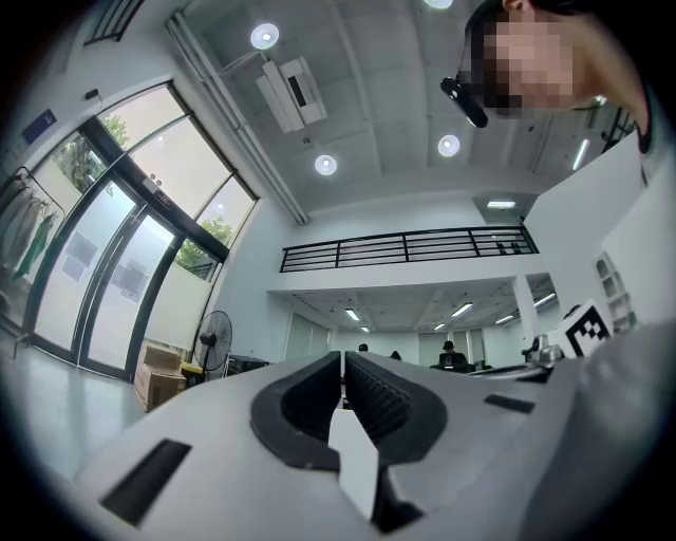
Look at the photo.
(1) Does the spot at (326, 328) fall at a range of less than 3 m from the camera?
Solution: nope
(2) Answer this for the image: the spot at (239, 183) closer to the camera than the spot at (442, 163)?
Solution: yep
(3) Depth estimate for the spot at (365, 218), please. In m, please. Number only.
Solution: 4.12
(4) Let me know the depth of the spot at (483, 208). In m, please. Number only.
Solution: 3.76
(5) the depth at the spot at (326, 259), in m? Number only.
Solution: 3.80
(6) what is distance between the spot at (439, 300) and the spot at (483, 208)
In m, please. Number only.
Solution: 3.27
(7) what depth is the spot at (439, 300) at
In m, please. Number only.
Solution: 3.78
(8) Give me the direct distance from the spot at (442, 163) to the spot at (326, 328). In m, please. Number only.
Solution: 7.62
